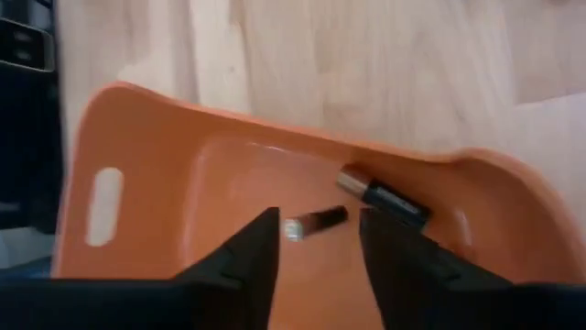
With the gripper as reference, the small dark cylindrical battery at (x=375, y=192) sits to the right.
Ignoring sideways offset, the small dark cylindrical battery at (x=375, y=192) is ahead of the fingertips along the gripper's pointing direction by 39 millimeters.
